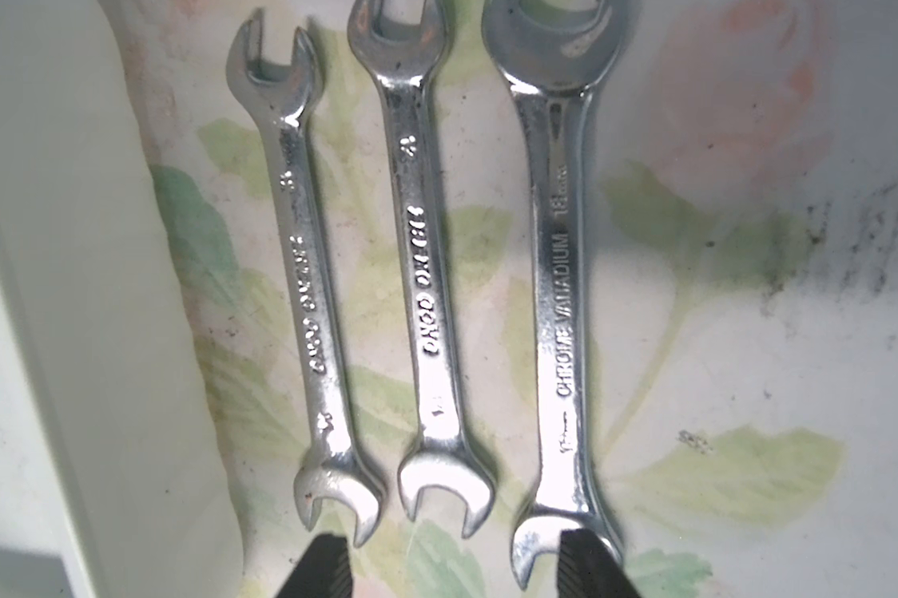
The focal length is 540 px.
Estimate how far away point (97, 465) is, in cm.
13.1
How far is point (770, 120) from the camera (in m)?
0.130
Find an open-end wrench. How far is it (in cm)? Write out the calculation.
Location: (552, 57)
Opposite edges: (549, 552), (555, 23)
Apparent span = sqrt((555 - 549)^2 + (552 - 23)^2) = 529 px
True span: about 14.2 cm
Distance = focal length * true span / apparent span = 540 * 14.2 / 529 = 14.5 cm
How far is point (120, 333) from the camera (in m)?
0.145
